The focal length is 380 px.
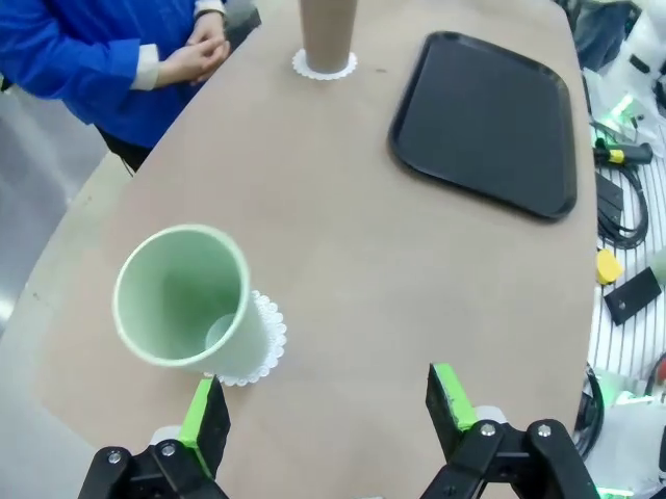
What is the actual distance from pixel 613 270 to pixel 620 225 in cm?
13.1

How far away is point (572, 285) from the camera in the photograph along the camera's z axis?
15.04 inches

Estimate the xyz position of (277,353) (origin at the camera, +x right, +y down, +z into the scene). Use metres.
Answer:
(-0.051, 0.097, 0.351)

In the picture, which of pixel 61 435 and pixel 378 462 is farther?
pixel 61 435

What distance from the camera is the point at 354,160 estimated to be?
17.59 inches

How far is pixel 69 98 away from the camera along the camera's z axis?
438 mm

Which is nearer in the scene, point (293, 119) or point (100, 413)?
point (100, 413)

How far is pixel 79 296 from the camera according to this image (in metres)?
0.369

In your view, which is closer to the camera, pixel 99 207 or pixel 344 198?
pixel 344 198

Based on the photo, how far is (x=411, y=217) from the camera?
41.6cm

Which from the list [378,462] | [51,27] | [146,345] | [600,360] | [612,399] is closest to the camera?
[146,345]

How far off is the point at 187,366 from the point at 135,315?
60 millimetres

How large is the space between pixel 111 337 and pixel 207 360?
0.734 feet

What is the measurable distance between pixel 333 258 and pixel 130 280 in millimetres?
218

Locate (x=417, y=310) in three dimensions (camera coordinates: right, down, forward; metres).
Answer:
(0.088, 0.058, 0.372)

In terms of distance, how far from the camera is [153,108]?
22.88 inches

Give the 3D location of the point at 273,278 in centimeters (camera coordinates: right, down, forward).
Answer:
(-5.9, 2.6, 38.4)

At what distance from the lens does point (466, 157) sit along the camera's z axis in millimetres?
450

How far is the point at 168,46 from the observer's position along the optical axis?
1.755ft

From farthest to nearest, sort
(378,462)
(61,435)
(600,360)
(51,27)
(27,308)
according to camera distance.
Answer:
(27,308) > (61,435) > (600,360) > (51,27) > (378,462)

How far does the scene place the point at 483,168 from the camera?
44.3cm

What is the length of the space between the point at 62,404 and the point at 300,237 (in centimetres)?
33.2

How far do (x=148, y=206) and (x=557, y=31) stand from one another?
869 mm
